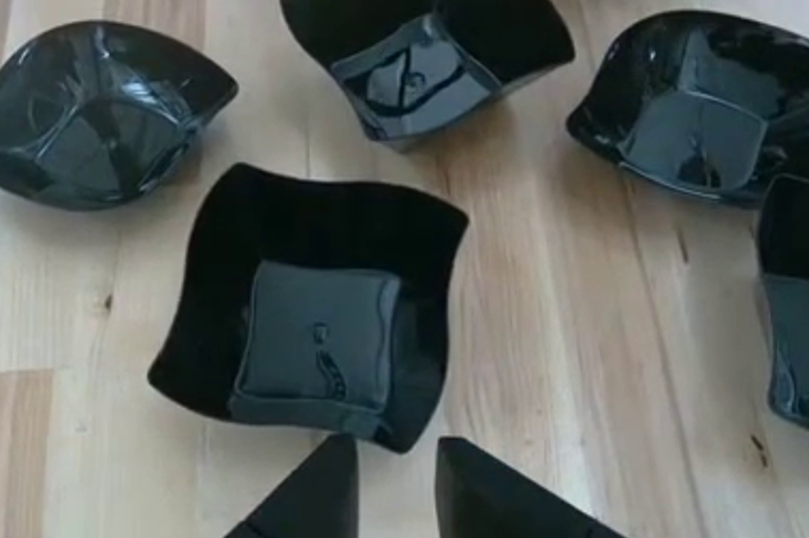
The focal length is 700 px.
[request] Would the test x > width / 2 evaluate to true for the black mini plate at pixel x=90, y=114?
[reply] no
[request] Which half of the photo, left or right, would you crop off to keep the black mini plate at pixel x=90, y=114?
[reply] right
